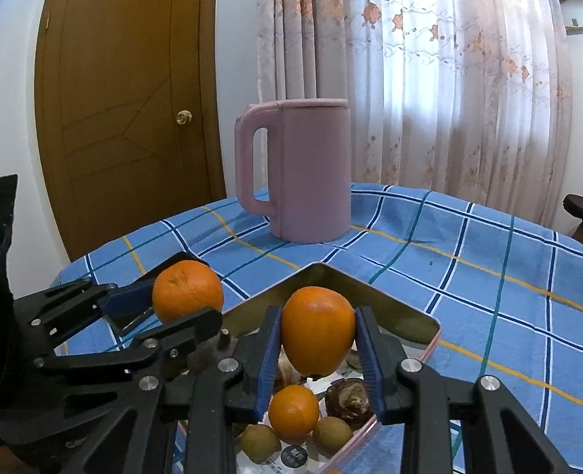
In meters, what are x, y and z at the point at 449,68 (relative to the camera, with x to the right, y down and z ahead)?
(0.721, -0.811, 0.920)

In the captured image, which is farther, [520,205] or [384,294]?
[520,205]

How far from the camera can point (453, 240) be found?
34.7 cm

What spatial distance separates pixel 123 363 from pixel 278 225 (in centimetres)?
34.8

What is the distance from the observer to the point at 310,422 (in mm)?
149

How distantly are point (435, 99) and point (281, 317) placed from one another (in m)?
1.260

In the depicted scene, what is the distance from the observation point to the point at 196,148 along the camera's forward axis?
0.979m

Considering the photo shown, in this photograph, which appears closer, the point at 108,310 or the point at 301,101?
the point at 108,310

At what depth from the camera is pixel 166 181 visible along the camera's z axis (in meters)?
0.974

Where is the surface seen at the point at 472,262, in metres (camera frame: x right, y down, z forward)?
(0.253, 0.035, 0.314)

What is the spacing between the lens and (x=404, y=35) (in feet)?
2.760

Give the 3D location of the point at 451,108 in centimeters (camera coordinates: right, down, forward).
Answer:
(75.0, -63.0, 101.6)

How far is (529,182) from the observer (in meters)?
1.325

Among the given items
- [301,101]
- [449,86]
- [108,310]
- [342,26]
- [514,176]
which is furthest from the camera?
[514,176]

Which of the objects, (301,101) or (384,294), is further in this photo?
(301,101)

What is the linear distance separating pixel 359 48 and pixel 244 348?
112.3 centimetres

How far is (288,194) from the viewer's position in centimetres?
39.2

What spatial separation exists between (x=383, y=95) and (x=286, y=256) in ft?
2.880

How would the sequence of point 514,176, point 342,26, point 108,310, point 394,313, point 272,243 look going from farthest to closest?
1. point 514,176
2. point 342,26
3. point 272,243
4. point 394,313
5. point 108,310

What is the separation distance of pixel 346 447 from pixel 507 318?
0.244 metres

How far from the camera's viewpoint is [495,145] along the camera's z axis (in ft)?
3.634

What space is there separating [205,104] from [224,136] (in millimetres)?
156

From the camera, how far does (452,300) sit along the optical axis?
26.7 centimetres
